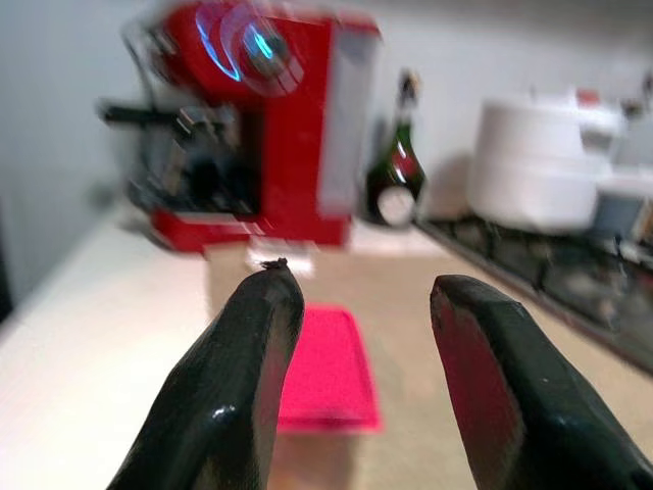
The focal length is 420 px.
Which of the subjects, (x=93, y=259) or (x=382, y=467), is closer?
(x=382, y=467)

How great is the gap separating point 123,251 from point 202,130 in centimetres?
17.4

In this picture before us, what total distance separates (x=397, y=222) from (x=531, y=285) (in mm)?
242

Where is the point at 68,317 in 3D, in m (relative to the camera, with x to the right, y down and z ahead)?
(-0.212, 0.057, 0.331)

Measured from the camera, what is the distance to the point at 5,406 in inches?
9.32

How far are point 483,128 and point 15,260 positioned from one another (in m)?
0.737

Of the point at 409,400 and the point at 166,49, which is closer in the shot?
the point at 409,400

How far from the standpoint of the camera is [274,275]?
91 millimetres

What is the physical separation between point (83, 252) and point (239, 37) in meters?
0.289

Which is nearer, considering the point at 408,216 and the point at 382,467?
the point at 382,467

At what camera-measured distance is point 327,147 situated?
0.486m

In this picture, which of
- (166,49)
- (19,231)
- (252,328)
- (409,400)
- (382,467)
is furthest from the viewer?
(19,231)

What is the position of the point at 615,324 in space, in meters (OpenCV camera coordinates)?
(0.270, 0.073, 0.392)

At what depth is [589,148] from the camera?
550 millimetres

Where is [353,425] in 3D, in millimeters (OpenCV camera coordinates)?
(9, 70, 162)

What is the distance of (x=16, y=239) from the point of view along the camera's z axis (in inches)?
24.32

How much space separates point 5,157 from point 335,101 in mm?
477

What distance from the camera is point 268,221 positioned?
0.496 meters

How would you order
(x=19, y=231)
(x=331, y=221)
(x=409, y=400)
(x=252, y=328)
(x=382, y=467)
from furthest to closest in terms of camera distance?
1. (x=19, y=231)
2. (x=331, y=221)
3. (x=409, y=400)
4. (x=382, y=467)
5. (x=252, y=328)

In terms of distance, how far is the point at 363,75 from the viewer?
48.6 centimetres

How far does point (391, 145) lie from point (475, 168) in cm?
13.5

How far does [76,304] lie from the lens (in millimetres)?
354

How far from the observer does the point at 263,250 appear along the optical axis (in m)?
0.473
